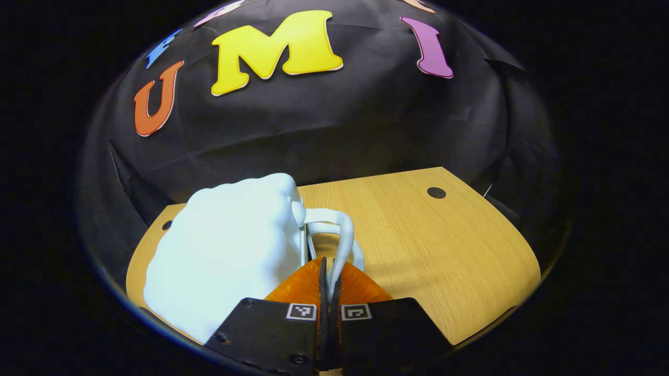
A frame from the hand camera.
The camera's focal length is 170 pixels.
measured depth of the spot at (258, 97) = 30.9 centimeters
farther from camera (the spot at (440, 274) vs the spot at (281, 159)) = The spot at (281, 159)
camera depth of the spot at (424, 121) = 38.0 centimeters
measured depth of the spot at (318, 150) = 40.9 centimeters
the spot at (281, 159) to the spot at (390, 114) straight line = 31.3 centimeters
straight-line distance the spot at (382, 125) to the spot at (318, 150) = 18.4 centimeters
